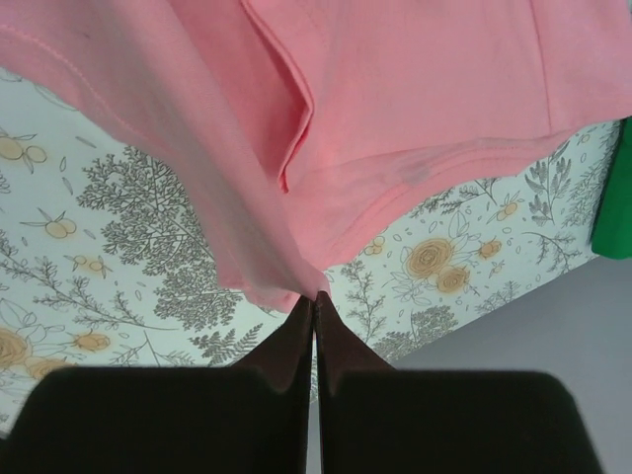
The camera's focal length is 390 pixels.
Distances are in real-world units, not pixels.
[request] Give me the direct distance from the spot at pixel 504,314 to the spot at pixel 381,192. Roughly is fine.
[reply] 9 inches.
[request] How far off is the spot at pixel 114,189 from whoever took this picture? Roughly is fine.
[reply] 8 inches.
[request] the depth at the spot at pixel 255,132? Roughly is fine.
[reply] 8 inches.
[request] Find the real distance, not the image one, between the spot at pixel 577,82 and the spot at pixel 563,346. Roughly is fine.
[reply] 9 inches.
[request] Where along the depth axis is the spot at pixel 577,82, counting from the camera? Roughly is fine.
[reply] 9 inches.
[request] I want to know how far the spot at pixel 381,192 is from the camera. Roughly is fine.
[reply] 10 inches.
